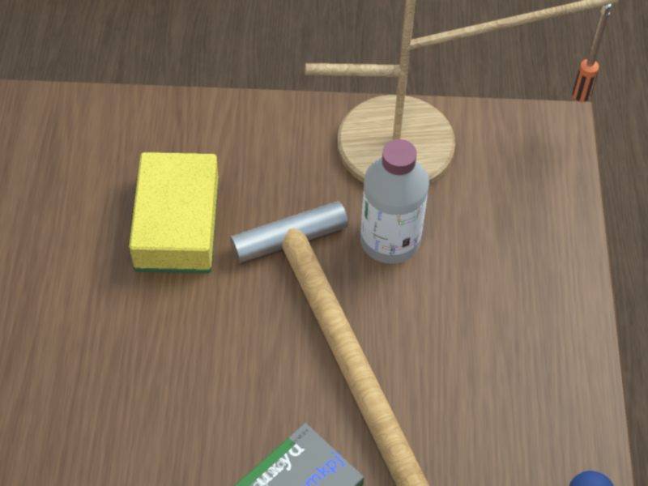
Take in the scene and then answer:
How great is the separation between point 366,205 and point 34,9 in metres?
1.671

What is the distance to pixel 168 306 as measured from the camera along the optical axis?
1143 mm

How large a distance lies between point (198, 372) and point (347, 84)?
1464 millimetres

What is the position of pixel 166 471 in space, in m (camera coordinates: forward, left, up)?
(1.052, 0.134, -0.194)

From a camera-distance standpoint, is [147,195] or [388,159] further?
[147,195]

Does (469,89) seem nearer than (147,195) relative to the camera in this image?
No

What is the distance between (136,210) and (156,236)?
0.037 metres

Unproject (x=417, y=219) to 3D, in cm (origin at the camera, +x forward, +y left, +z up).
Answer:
(112.7, -8.5, 2.2)

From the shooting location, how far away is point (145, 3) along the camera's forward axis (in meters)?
2.611

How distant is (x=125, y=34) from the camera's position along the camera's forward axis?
100.83 inches

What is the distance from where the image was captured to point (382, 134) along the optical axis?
1.244 metres

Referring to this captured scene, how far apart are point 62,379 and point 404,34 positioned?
434 mm

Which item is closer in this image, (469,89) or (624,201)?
(624,201)

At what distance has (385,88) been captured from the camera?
249.0 cm

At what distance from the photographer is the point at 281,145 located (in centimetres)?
125.2

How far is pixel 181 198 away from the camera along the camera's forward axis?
1162 millimetres

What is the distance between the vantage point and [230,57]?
252.9cm
